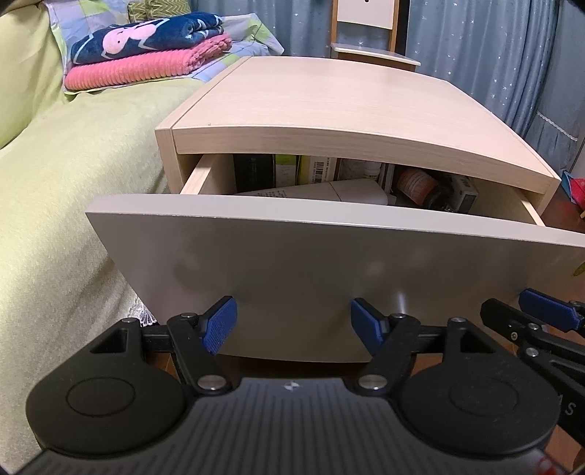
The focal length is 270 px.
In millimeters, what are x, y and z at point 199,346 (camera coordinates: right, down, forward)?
(-30, 33, 79)

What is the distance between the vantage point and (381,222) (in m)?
0.115

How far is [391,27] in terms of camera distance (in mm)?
1124

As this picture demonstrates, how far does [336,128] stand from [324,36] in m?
1.523

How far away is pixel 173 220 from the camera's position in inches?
4.70

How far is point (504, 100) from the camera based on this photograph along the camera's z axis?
1.264m

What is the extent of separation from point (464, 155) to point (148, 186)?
45.0 centimetres

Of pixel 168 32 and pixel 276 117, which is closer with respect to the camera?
pixel 276 117

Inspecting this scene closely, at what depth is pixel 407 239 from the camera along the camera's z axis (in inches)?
4.60

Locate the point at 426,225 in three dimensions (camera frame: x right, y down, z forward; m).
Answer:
(0.058, -0.007, 0.114)

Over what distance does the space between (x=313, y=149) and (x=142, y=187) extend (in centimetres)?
33.1

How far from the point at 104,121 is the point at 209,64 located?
0.495m

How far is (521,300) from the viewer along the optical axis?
152mm

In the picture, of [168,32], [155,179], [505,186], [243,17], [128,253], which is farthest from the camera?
[243,17]

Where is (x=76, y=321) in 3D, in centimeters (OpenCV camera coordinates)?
(-28.0, 10.2, 25.7)

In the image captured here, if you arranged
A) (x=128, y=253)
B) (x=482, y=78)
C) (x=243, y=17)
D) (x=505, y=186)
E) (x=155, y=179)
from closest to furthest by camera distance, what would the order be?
(x=128, y=253) < (x=505, y=186) < (x=155, y=179) < (x=243, y=17) < (x=482, y=78)

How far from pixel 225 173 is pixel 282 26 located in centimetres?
150.3

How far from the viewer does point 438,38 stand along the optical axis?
115.0 cm

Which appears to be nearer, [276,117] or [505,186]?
[276,117]

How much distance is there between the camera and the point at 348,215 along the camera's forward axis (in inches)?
4.61

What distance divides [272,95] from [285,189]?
9.5 cm

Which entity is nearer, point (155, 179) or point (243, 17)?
point (155, 179)

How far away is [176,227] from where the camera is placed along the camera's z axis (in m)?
0.123
